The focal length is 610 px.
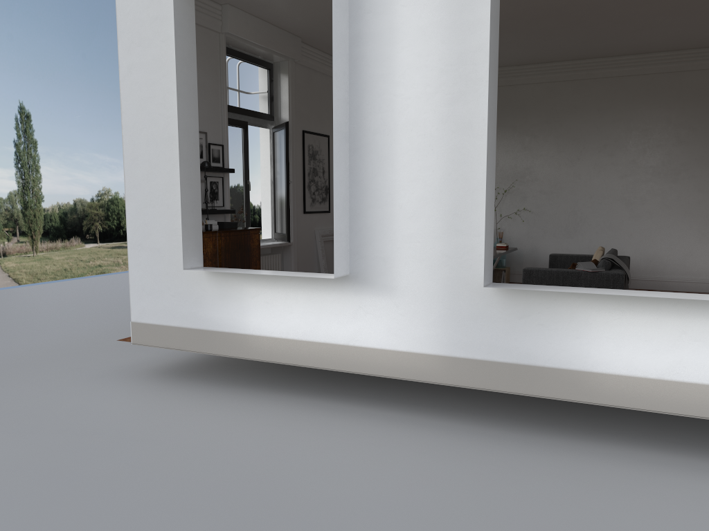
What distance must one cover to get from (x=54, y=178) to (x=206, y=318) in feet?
16.4

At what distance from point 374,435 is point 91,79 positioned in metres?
8.14

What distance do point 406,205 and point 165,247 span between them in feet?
8.85

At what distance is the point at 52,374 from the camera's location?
22.7 feet

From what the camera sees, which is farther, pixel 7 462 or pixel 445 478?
pixel 7 462

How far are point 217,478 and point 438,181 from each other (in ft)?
9.34

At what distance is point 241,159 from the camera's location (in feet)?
28.9

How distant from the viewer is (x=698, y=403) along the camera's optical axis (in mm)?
4391

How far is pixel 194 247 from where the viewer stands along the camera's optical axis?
19.8 ft

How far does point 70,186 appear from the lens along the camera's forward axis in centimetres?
983

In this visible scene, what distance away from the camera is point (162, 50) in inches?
240

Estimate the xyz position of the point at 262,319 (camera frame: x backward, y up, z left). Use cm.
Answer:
(-594, -40, 89)

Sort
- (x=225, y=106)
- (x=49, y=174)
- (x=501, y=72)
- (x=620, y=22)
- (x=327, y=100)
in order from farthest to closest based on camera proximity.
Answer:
(x=501, y=72), (x=327, y=100), (x=49, y=174), (x=620, y=22), (x=225, y=106)

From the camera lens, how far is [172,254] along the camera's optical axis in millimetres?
6330

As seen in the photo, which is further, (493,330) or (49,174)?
(49,174)

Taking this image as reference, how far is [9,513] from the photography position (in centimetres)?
383

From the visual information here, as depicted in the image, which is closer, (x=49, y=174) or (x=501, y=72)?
(x=49, y=174)

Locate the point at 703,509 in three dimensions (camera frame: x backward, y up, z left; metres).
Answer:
(-3.86, -1.45, -2.19)

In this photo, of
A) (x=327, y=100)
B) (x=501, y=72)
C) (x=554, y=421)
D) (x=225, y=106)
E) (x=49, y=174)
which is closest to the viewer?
(x=554, y=421)

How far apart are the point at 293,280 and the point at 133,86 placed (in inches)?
105

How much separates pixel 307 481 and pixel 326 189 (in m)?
6.94

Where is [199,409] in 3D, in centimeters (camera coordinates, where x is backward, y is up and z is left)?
(-574, -122, 145)

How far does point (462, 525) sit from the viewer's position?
12.1 feet
